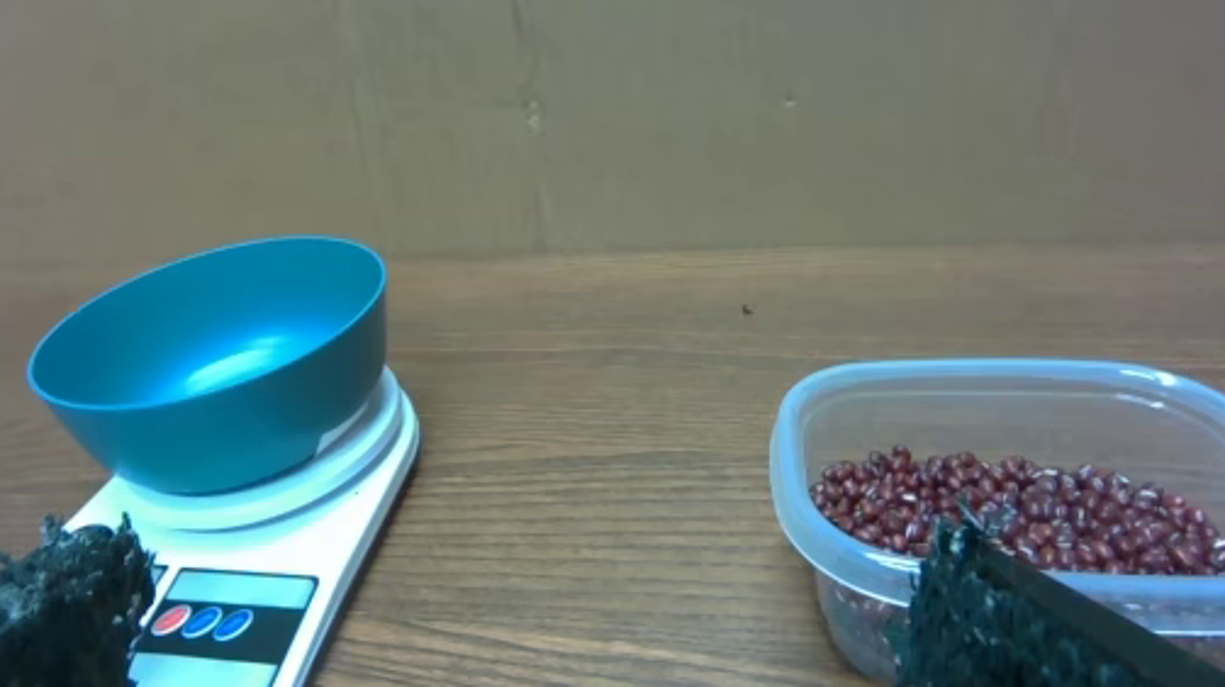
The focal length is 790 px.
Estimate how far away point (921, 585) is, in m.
0.10
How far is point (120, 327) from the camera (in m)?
0.42
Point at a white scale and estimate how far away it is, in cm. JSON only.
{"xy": [261, 549], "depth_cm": 34.1}
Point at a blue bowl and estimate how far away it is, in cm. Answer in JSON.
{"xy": [244, 303], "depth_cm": 45.6}
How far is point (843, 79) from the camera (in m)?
0.55
